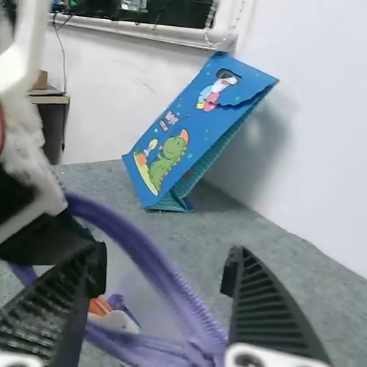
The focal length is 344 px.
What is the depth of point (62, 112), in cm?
130.1
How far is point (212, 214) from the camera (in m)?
0.575
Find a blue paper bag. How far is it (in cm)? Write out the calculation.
Pixel: (194, 138)
Endpoints: (141, 203), (240, 62)
Size in the image = sqrt((240 - 141)**2 + (203 - 62)**2) = 172 px
Actual size ~ 27.8 cm
Depth = focal length * actual size / size in the image = 344 * 27.8 / 172 = 55.6 cm
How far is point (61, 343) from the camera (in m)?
0.080
